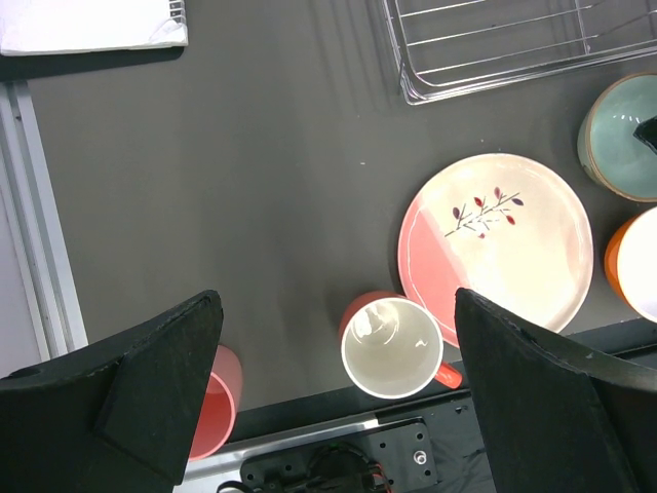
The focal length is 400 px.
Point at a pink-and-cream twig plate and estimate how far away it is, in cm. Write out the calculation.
Location: (496, 226)
Edges: (398, 261), (590, 232)
Size in pixels = √((590 - 398)² + (261 - 232)²) = 194 px
Real size ≈ 20.7 cm
Distance = focal length · real size / size in pixels = 400 · 20.7 / 194 = 42.7 cm
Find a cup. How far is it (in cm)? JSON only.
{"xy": [220, 406], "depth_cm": 37.4}
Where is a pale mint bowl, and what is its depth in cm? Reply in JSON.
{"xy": [621, 161], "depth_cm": 40.8}
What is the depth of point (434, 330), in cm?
32.3
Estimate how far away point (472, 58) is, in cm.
42.0
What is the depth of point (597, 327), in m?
0.431
